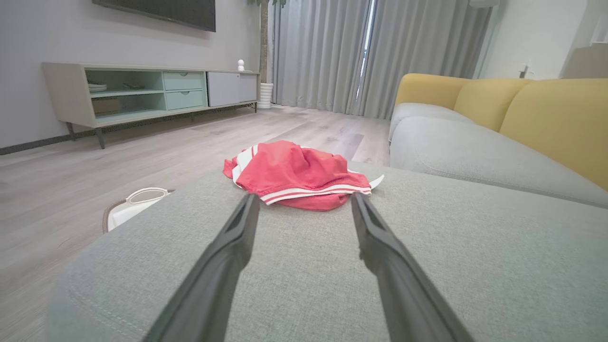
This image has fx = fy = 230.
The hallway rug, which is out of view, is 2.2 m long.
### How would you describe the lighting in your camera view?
Bright and slightly washed out

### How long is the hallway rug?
2.2 m

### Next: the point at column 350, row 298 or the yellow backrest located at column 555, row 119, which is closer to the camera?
The point at column 350, row 298.

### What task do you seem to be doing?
Picking up a piece of clothing

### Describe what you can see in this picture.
A gripper reaches toward a crumpled red cloth with white stripes on a grey upholstered surface, in a living room with a yellow and grey sofa, a low cabinet and grey curtains.

